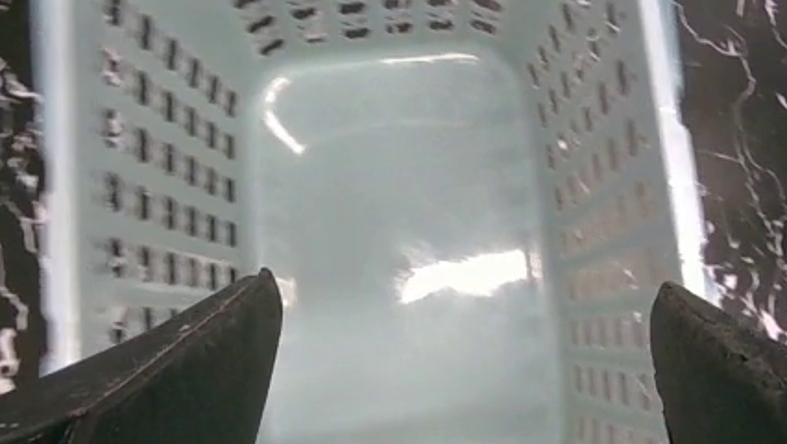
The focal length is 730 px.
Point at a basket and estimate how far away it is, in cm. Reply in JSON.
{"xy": [357, 28], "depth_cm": 37.2}
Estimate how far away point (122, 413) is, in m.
0.08
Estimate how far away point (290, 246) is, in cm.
38.2
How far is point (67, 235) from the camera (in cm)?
21.1
